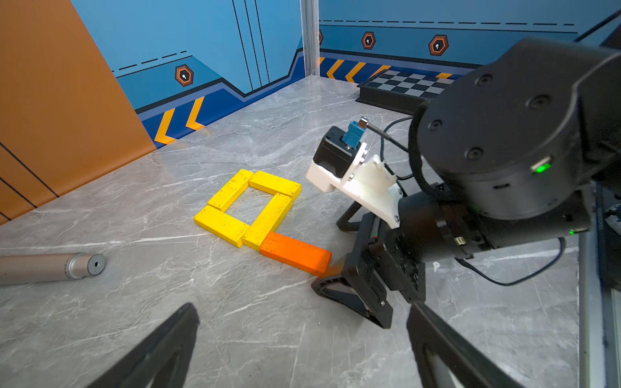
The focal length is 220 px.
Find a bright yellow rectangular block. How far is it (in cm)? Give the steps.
Pixel: (272, 214)
Edges: (249, 246), (287, 195)
Apparent span = √((287 - 249)² + (246 - 195)²) = 64 px
Actual span ≈ 9.4 cm
Distance from the camera = focal length × actual span / apparent span = 220 × 9.4 / 64 = 32.3 cm
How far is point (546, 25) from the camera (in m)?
0.429
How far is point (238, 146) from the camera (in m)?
0.492
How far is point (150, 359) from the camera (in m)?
0.067
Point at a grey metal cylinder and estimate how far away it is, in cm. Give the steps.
Pixel: (76, 270)
Edges: (51, 254), (53, 280)
Apparent span = √((53 - 51)² + (280 - 254)²) = 26 px
Actual span ≈ 3.2 cm
Distance from the camera = focal length × actual span / apparent span = 220 × 3.2 / 26 = 27.1 cm
